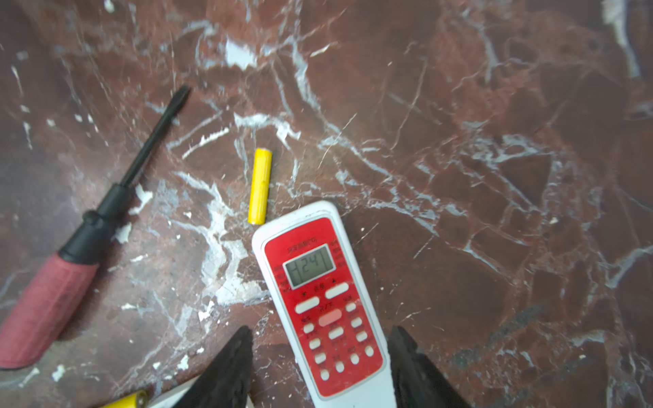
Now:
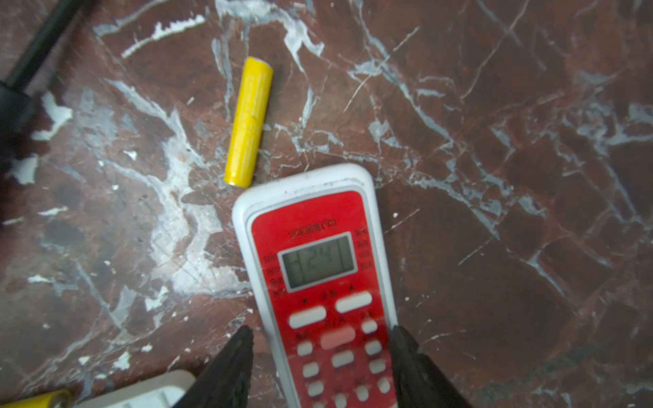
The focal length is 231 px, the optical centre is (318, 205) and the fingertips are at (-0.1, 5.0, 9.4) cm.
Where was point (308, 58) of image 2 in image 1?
[292, 142]
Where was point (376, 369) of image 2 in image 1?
[361, 337]
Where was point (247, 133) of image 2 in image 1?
[260, 191]
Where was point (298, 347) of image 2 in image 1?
[304, 328]
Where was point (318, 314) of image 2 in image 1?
[314, 302]
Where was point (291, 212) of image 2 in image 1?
[288, 236]
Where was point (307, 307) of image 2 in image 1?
[306, 298]
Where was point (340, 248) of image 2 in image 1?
[322, 255]
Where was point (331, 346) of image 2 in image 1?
[326, 324]
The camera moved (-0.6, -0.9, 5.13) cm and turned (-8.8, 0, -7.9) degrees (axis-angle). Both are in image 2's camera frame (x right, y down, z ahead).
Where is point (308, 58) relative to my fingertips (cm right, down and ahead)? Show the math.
Same point in image 1: (292, 142)
Lens distortion: small
With the camera's turn undone = (292, 142) rotated by (8.8, 0, 7.9) degrees = (302, 99)
Disparity in y = 99 - 58 = 41 px
Pixels from centre = 99 - 205 = -106 px
Depth = (focal length * move down - pixels from centre * move ahead) / disparity = (231 * (-0.9) - (-106) * 5.13) / 41 = (-207.9 - (-543.78)) / 41 = 335.88 / 41 = 8.2 cm
Right of the camera: about -0.3 cm
Down from the camera: about -4.9 cm
From the fingertips = (right, down, depth) - fingertips = (-0.3, -4.9, 8.2) - (-0.1, 5.0, 9.4) = (-0.2, -9.9, -1.2) cm
If I closed now, would that point be between the fingertips? no
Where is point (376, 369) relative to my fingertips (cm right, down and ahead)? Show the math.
Same point in image 1: (361, 337)
Lens distortion: small
With the camera's turn undone = (361, 337) rotated by (8.8, 0, 7.9) degrees = (343, 298)
Disparity in y = 298 - 369 = -71 px
Pixels from centre = 298 - 205 = 93 px
Depth = (focal length * move down - pixels from centre * move ahead) / disparity = (231 * (-0.9) - 93 * 5.13) / (-71) = (-207.9 - 477.09) / (-71) = -684.99 / (-71) = 9.6 cm
Right of the camera: about 2.4 cm
Down from the camera: about 6.4 cm
From the fingertips = (right, down, depth) - fingertips = (2.4, 6.4, 9.6) - (-0.1, 5.0, 9.4) = (2.5, 1.4, 0.2) cm
If I closed now, would that point be between the fingertips? maybe
